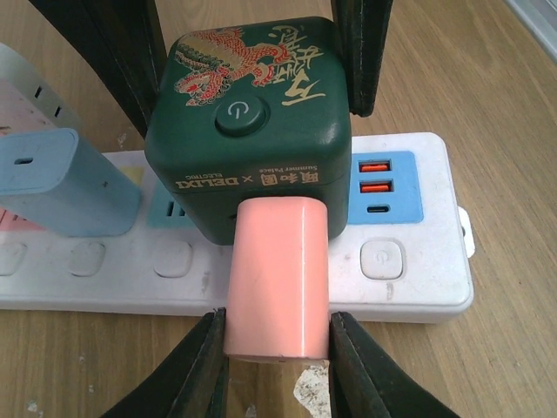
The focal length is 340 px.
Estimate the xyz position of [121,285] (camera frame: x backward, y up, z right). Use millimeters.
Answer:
(-145, -31, -66)

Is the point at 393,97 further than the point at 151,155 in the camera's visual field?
Yes

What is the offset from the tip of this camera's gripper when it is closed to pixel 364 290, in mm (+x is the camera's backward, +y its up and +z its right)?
(-31, 6, 31)

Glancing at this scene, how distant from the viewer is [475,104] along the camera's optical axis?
186mm

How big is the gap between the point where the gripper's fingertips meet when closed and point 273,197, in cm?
3.9

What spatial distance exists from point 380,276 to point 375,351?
0.06 meters

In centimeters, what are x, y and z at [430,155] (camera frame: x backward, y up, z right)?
(-14.4, 2.4, 6.5)

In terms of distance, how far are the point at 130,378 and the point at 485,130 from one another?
0.22 meters

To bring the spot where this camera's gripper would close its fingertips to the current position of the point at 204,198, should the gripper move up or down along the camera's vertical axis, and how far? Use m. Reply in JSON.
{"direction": "up", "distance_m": 0.038}

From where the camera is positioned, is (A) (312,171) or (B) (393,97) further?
(B) (393,97)

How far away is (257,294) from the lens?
8.5 centimetres

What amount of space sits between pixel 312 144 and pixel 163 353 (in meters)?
0.13

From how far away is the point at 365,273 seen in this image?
12.9cm

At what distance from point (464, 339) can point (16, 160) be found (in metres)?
0.19

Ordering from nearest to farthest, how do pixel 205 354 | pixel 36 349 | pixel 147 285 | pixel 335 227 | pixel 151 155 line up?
pixel 205 354
pixel 151 155
pixel 335 227
pixel 147 285
pixel 36 349

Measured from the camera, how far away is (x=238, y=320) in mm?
84

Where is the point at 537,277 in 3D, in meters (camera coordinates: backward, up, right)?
(-0.146, -0.028, 0.112)

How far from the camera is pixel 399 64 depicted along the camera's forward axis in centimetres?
20.6

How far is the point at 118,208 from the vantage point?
145 mm

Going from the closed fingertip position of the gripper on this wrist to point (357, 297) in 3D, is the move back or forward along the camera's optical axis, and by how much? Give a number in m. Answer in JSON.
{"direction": "forward", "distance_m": 0.030}

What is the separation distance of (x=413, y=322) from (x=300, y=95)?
98 millimetres

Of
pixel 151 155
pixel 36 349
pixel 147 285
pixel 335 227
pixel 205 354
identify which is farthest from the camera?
pixel 36 349

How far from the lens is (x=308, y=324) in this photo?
0.08 m

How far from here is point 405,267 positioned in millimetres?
127

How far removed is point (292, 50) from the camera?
3.89 inches

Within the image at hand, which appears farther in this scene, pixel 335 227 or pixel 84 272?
pixel 84 272

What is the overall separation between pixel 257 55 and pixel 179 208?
0.08 metres
